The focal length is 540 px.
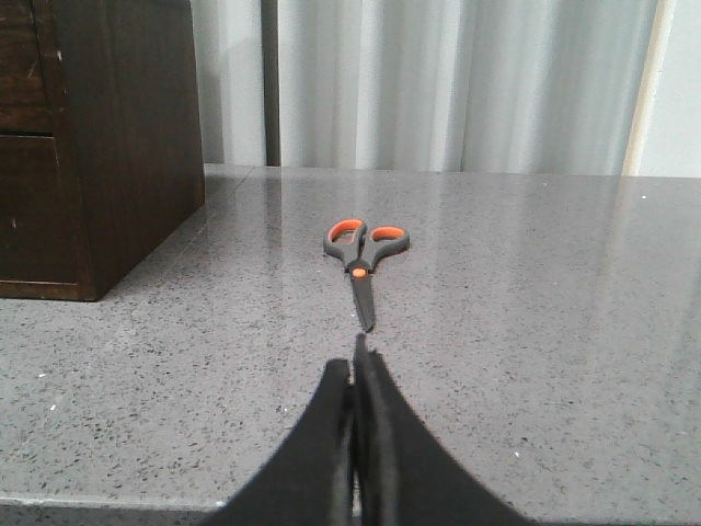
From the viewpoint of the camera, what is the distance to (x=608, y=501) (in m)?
0.225

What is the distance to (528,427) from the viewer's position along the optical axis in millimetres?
266

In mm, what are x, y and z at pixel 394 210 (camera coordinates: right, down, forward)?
(54, -44, 606)

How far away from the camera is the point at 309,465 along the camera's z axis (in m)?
0.074

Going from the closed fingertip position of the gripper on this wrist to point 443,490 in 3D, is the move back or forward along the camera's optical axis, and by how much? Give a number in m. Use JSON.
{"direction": "back", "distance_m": 0.049}

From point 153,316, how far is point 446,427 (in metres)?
0.205

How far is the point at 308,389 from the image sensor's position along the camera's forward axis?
0.289 meters

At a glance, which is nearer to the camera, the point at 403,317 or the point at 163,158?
the point at 403,317

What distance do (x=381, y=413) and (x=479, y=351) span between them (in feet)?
0.843

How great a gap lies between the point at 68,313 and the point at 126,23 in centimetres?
21.1

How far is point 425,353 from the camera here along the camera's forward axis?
0.326 meters

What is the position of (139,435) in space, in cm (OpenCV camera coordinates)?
(-9.7, 8.6, 25.3)

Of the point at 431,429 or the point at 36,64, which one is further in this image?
the point at 36,64

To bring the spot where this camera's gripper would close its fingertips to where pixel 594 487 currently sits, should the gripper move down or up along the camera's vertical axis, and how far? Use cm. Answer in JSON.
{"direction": "down", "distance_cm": 6.9}

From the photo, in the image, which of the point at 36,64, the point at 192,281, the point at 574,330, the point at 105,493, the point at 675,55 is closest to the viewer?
the point at 105,493

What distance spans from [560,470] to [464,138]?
23.64 inches

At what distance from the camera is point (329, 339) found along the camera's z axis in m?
0.339

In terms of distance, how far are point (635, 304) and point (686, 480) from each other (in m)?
0.185

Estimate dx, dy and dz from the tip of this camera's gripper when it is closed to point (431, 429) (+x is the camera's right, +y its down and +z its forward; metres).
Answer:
(0.038, 0.055, 0.146)

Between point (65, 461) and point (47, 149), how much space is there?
7.49 inches

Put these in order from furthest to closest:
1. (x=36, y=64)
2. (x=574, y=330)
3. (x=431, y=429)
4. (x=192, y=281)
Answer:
1. (x=192, y=281)
2. (x=574, y=330)
3. (x=36, y=64)
4. (x=431, y=429)

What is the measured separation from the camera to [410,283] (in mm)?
422

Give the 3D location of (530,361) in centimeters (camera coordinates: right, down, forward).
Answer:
(10.9, 6.6, 32.3)

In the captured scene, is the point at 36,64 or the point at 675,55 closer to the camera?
the point at 36,64

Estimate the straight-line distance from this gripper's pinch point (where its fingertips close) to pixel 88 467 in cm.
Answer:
17.5

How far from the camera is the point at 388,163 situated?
0.782 meters

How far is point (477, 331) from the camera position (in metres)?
0.354
